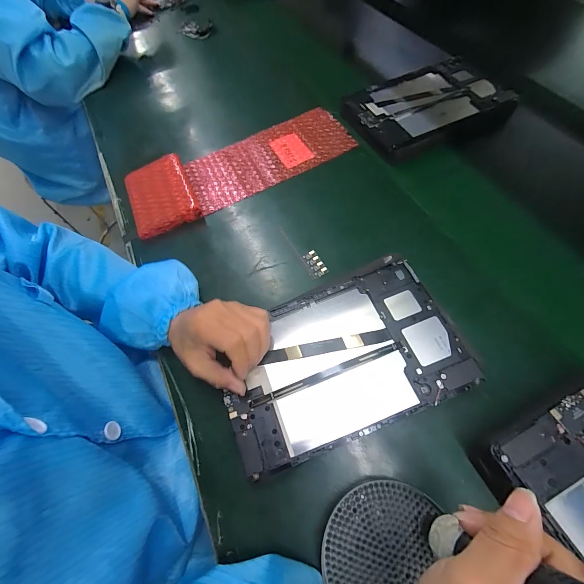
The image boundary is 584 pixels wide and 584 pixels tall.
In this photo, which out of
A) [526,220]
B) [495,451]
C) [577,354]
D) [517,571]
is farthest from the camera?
[526,220]

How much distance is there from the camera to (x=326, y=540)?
0.826ft

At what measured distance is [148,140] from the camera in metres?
0.802

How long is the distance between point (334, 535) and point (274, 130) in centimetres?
53.5

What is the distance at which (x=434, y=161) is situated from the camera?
1.397 feet

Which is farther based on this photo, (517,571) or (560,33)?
(560,33)

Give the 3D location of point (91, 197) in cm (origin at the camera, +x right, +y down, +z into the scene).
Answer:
(-60.5, -28.6, 88.7)

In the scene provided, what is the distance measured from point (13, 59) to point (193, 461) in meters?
0.769

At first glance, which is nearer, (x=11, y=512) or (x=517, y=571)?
(x=517, y=571)

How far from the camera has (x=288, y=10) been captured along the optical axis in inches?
33.47

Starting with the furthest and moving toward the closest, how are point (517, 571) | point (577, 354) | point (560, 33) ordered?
point (560, 33), point (577, 354), point (517, 571)

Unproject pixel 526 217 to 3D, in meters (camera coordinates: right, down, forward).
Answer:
(0.329, -0.105, 0.412)

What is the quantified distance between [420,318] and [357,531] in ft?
0.663

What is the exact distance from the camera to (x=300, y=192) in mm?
432

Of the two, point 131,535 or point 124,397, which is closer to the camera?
point 131,535

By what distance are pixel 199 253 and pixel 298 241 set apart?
13.8 cm

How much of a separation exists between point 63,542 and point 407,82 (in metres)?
0.705

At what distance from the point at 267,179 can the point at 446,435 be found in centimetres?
39.7

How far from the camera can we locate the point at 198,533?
387mm

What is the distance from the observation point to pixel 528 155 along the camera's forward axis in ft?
1.494

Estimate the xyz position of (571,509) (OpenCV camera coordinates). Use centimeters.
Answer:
(20.1, 15.6, 21.1)

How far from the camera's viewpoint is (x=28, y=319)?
0.809ft

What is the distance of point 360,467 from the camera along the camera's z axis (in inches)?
10.83
